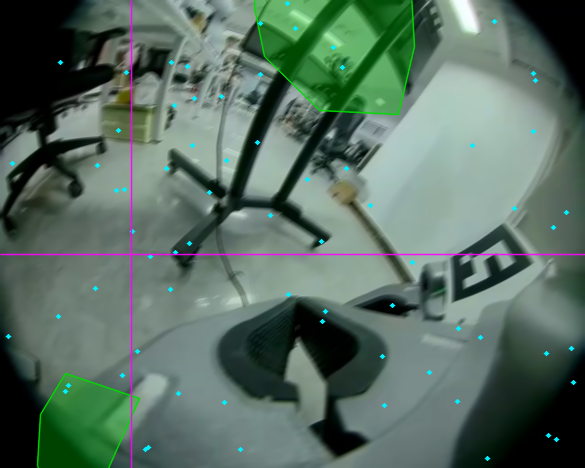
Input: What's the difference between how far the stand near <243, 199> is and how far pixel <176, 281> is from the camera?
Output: about 170 mm
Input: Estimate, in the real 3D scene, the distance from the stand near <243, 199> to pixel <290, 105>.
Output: about 5864 mm
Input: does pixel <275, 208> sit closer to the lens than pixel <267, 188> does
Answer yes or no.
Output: yes
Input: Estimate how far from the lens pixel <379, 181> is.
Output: about 1314 mm
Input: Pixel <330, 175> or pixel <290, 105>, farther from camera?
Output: pixel <290, 105>
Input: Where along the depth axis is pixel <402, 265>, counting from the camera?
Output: about 1031 mm
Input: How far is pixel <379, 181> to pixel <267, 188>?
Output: about 1211 mm
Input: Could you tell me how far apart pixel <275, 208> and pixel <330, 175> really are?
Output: about 1896 mm
